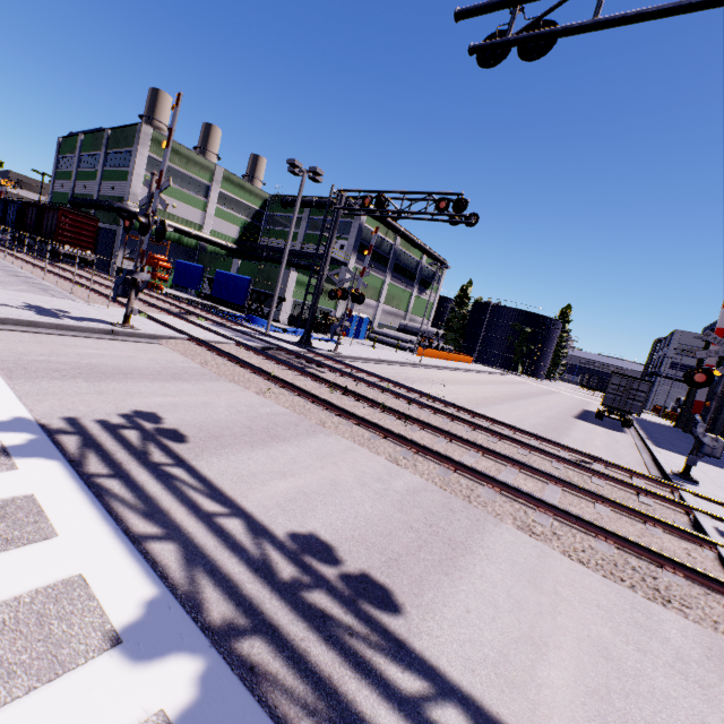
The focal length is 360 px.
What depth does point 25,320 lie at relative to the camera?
385 inches

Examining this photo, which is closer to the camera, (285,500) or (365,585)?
(365,585)

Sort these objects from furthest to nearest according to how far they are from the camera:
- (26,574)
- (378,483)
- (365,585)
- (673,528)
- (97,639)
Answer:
(673,528) → (378,483) → (365,585) → (26,574) → (97,639)

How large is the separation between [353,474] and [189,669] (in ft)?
13.0

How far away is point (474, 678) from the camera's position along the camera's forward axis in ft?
10.1

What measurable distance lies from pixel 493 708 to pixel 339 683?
1252mm

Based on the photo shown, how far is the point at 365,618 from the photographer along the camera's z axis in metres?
3.38

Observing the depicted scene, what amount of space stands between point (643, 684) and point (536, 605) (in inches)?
40.5

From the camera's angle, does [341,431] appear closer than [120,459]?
No

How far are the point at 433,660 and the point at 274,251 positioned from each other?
4801cm

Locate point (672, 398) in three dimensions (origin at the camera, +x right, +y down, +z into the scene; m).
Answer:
(54.77, 6.48, 63.84)

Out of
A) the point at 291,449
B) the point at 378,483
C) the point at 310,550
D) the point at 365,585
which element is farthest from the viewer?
the point at 291,449

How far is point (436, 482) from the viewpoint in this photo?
6965mm

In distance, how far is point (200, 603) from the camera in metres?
3.07

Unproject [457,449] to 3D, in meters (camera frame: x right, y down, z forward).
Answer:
(2.44, 2.24, 9.24)

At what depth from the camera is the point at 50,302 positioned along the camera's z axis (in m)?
13.1

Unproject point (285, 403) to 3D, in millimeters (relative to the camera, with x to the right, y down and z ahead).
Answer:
(-1982, 1072, 9398)

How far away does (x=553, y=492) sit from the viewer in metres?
7.93

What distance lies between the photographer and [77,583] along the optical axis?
2.96 metres

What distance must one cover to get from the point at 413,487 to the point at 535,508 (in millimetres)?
2365

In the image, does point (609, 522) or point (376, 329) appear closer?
point (609, 522)

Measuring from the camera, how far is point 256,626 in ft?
9.86

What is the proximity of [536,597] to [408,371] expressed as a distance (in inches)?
808
